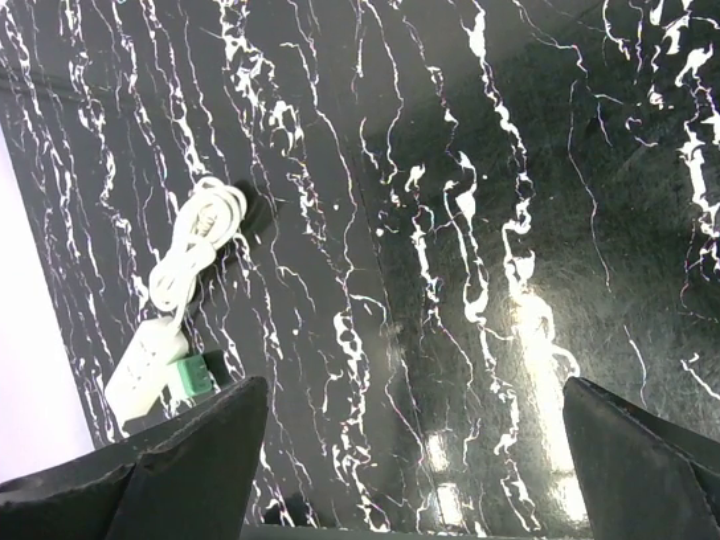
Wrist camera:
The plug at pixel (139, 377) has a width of 0.059 m.
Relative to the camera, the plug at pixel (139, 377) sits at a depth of 0.593 m.
